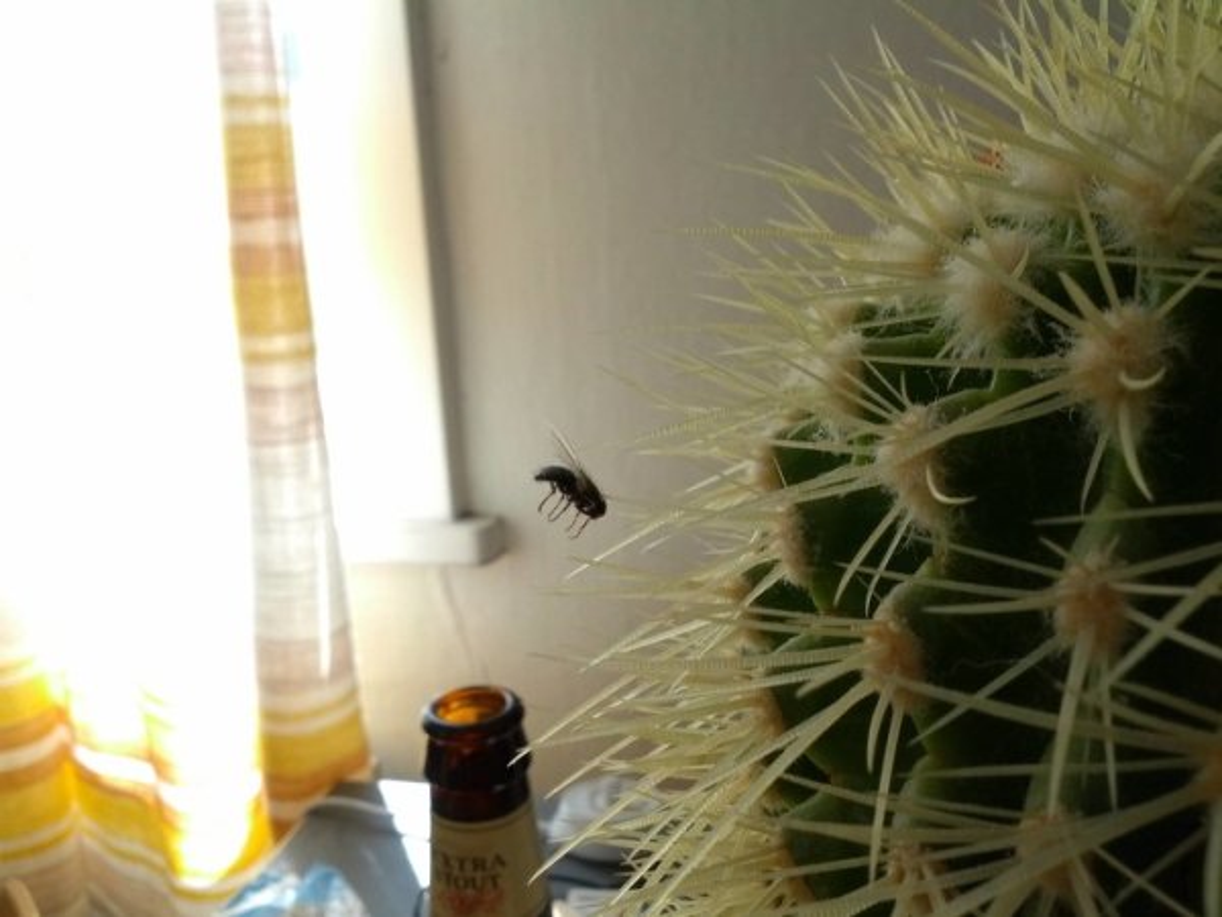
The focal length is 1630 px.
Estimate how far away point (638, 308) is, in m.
0.716
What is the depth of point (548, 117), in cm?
70.5
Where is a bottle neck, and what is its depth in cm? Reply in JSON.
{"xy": [479, 801], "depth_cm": 49.1}
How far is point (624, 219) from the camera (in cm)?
70.6
